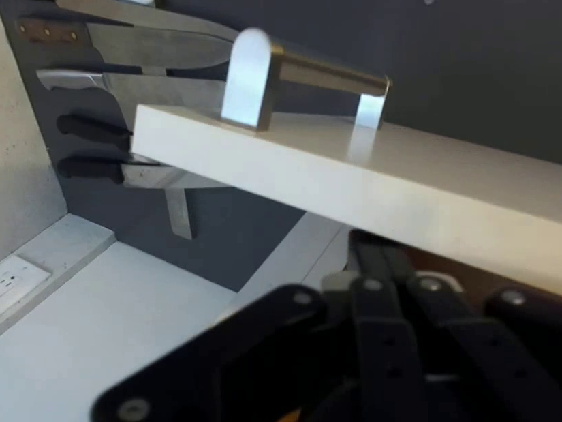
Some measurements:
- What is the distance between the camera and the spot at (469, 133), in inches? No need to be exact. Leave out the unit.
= 16
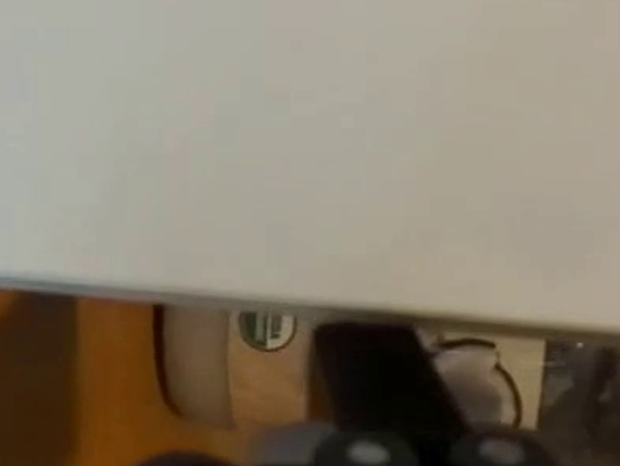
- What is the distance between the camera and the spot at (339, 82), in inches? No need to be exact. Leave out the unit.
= 6
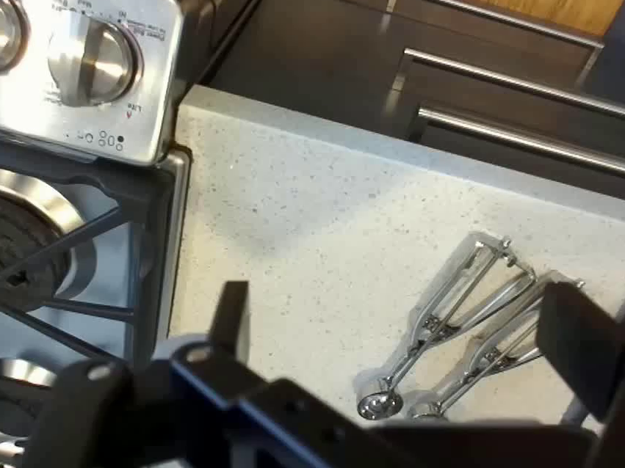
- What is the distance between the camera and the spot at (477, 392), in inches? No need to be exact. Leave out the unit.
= 19
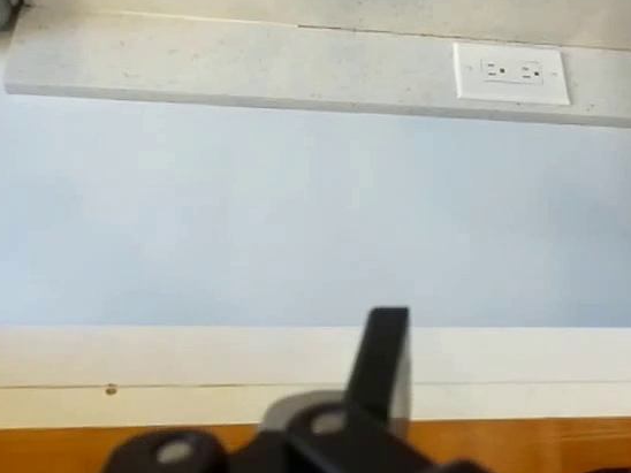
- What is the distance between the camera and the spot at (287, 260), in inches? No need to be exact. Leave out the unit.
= 31
